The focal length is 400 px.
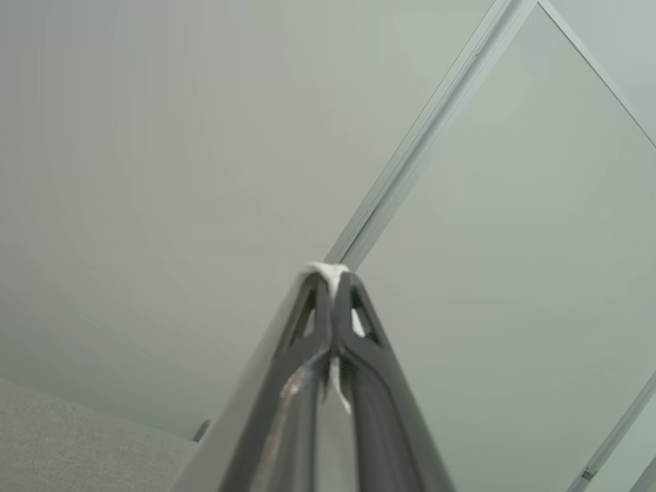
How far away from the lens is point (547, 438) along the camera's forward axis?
1021 millimetres

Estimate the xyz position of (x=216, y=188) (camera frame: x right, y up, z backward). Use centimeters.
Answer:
(-17.3, 8.9, -63.3)

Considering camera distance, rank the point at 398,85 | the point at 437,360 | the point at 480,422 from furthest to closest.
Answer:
the point at 480,422 → the point at 437,360 → the point at 398,85

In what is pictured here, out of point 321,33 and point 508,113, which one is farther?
point 508,113

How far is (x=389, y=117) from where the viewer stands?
68.0 cm

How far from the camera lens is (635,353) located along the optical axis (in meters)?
1.030

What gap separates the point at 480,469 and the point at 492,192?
26.70 inches

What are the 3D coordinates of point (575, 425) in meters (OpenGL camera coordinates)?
(0.644, -0.469, -1.038)

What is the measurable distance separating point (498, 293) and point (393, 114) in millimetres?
446

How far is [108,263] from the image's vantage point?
621 mm

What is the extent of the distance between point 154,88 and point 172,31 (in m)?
0.082

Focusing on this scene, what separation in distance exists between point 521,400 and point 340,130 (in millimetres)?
770

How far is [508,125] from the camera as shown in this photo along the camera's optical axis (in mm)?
749

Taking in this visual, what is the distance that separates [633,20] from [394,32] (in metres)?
0.527

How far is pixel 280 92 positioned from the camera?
24.31 inches

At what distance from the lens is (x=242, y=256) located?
0.676 meters

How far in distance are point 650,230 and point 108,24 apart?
3.827 ft

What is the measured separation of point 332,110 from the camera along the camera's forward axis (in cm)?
64.9

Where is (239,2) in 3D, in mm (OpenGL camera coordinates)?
(-125, 348, -563)

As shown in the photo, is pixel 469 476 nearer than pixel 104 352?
No

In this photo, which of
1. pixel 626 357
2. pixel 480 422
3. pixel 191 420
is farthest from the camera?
pixel 626 357

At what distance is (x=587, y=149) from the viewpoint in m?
0.816
